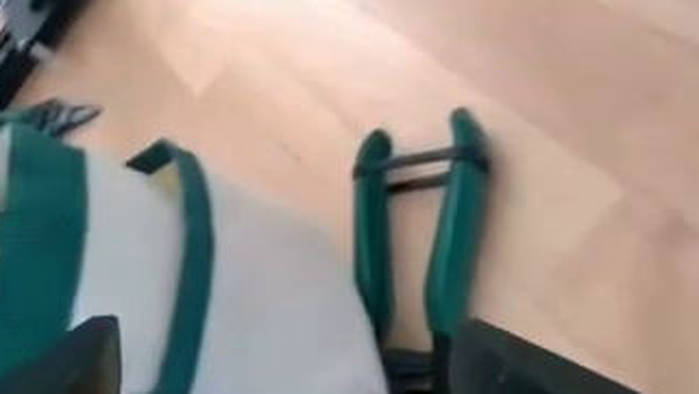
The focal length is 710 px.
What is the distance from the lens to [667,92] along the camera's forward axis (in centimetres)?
24.9

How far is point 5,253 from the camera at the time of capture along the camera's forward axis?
158 millimetres

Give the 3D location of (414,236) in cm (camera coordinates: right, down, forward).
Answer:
(2.4, 1.6, 28.4)

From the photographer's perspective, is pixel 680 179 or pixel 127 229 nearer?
pixel 127 229

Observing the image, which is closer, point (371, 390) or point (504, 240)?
point (371, 390)

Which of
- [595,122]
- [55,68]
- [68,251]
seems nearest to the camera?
[68,251]

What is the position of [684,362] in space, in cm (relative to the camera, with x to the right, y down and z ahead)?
(9.2, 4.7, 21.3)

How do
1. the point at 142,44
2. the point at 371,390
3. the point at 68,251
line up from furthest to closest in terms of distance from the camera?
1. the point at 142,44
2. the point at 371,390
3. the point at 68,251

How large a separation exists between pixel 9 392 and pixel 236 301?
0.123 m

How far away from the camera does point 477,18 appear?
0.309 m

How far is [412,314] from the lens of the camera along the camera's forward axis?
0.270 meters

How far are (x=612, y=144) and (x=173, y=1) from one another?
330 millimetres

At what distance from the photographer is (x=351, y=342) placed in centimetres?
22.6

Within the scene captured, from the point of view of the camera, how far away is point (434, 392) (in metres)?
0.246

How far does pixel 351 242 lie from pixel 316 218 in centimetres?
2.5

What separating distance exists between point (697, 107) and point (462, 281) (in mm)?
90

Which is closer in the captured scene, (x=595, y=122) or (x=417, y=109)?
(x=595, y=122)

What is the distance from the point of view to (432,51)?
0.318 m

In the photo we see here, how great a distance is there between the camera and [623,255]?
0.235m

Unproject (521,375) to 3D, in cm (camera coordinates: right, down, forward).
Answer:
(2.0, 2.2, 8.9)

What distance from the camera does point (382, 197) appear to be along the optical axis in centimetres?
29.4

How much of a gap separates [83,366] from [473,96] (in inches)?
9.31

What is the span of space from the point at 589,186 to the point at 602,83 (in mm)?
38
